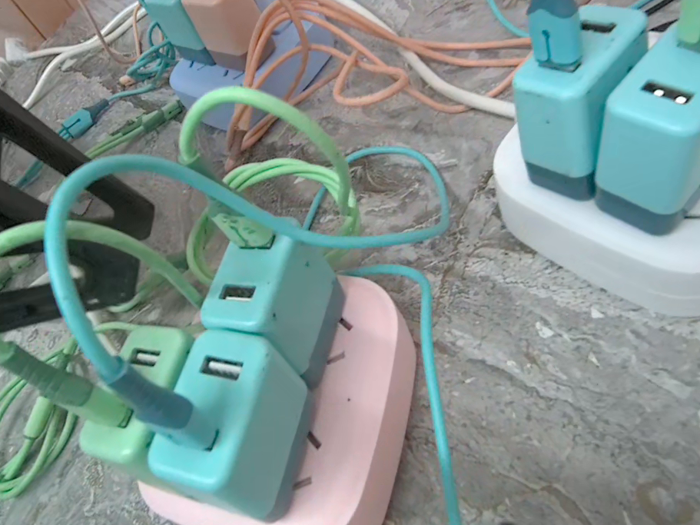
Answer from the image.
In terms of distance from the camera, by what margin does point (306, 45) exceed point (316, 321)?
9.2 centimetres.

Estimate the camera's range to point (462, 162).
26.0 centimetres.

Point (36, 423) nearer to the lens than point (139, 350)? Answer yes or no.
No.

